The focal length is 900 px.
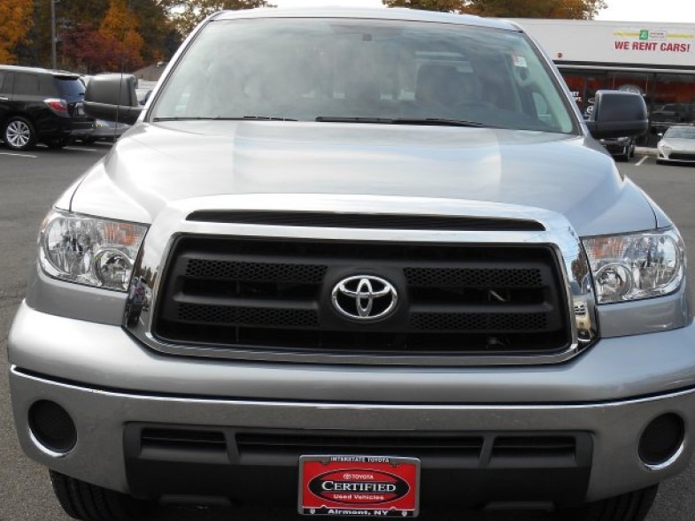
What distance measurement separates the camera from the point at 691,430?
2.56 meters

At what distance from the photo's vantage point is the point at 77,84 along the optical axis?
64.9 ft

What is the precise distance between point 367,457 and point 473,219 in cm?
69

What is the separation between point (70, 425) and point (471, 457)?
3.67 feet

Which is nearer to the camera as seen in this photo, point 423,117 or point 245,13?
point 423,117

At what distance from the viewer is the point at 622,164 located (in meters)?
27.6

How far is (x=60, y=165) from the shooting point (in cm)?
1697

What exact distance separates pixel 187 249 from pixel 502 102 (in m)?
1.90

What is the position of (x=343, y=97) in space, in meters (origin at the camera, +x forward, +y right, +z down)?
(3.72, -0.01, -0.67)

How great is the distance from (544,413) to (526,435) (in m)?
0.08

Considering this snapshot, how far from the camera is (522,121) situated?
3.74 meters

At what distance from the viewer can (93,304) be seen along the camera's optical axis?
2509 mm

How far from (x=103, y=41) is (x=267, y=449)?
79.8 metres

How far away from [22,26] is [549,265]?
52998 millimetres

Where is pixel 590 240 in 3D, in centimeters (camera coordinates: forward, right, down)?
(254, 69, -6)

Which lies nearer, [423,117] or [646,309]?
[646,309]

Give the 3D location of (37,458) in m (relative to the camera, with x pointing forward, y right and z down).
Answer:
(2.59, -0.89, 0.57)

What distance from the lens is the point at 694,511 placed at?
329 cm

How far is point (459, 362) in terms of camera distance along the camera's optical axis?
2.40m

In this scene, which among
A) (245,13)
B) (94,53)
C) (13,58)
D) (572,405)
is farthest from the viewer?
(94,53)

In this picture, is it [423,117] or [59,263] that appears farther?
[423,117]

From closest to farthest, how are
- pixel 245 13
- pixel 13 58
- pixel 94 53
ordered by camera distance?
pixel 245 13 < pixel 13 58 < pixel 94 53

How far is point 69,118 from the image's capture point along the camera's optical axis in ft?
63.4
